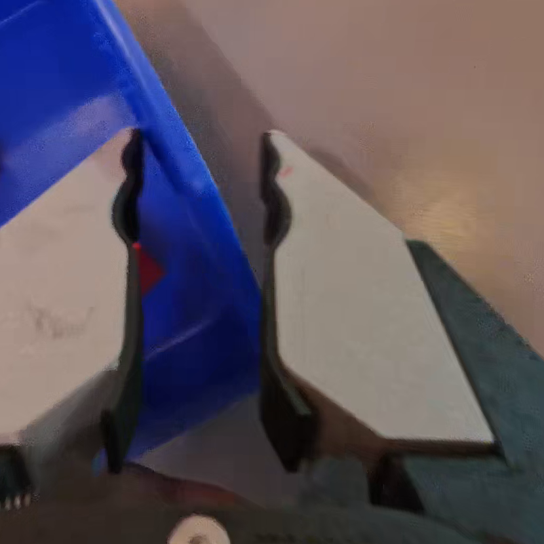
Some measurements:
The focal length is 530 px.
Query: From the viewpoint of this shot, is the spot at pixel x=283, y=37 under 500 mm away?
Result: yes
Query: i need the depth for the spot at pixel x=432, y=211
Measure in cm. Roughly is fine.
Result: around 19 cm
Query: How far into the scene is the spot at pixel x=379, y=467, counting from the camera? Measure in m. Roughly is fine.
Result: around 0.07 m
